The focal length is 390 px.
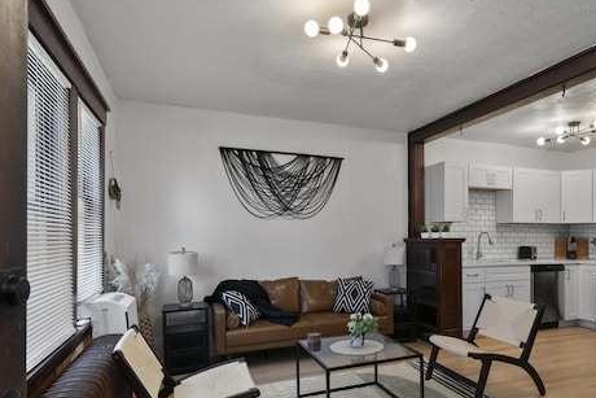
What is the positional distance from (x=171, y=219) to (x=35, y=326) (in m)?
2.39

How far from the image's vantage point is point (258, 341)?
147 inches

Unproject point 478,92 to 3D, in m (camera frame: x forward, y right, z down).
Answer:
(3.74, 1.79, -1.04)

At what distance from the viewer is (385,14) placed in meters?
2.54

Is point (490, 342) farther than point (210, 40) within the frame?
Yes

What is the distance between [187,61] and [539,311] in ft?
11.6

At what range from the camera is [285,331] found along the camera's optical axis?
382 cm

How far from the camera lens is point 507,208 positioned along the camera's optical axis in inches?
213

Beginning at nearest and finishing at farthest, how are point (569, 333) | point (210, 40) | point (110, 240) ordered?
point (210, 40), point (110, 240), point (569, 333)

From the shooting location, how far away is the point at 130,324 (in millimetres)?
3006

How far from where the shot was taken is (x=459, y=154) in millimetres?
5554

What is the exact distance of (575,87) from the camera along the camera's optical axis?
11.6 ft

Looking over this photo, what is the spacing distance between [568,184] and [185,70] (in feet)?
17.7

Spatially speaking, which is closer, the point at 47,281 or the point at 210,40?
the point at 47,281

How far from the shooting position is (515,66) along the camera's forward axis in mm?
3144

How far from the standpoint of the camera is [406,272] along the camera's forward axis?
507 centimetres

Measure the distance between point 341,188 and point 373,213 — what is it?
22.0 inches

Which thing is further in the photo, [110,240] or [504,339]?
[110,240]

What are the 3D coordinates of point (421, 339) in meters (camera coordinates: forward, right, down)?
(4.58, 1.54, 1.74)

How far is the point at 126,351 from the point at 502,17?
3.04 metres

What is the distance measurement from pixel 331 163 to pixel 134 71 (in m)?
2.32

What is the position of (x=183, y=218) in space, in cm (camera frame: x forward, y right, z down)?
(442, -123, 23)

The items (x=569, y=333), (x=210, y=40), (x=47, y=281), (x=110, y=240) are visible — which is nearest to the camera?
(x=47, y=281)
